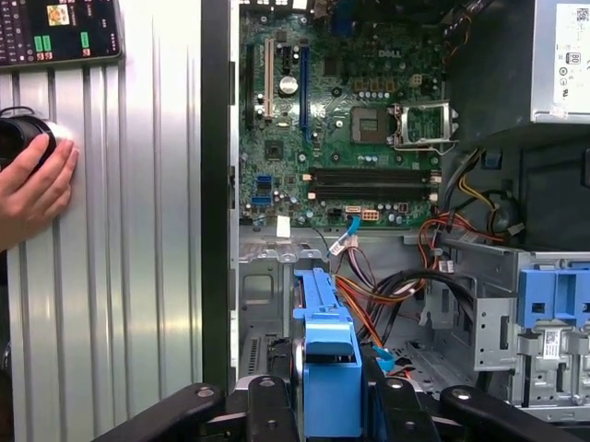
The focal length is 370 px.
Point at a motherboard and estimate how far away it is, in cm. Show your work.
Pixel: (323, 82)
Edge pixels: (338, 225), (343, 18)
Size in pixels = √((343 - 338)² + (225 - 18)²) = 207 px
Actual size ≈ 23.5 cm
Distance from the camera = focal length × actual size / size in pixels = 370 × 23.5 / 207 = 42.0 cm
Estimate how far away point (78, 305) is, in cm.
42.9
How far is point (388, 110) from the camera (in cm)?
42.1
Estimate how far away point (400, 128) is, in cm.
41.9
